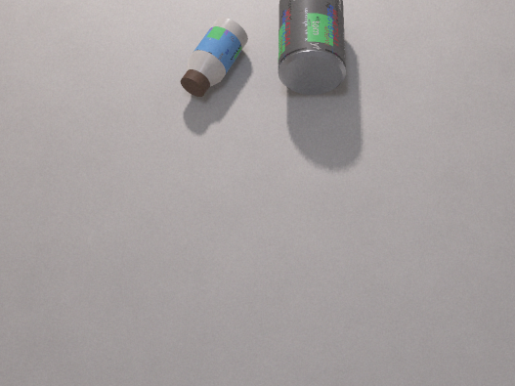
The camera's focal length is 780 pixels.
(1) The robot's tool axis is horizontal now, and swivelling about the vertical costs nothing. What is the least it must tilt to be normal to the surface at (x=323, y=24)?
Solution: 67 deg
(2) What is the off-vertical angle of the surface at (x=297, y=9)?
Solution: 66 deg
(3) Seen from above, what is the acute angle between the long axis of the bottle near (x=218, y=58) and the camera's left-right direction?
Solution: 62 deg
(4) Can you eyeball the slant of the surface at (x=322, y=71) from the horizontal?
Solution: 90 deg
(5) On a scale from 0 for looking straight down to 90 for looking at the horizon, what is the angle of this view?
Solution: 31 deg
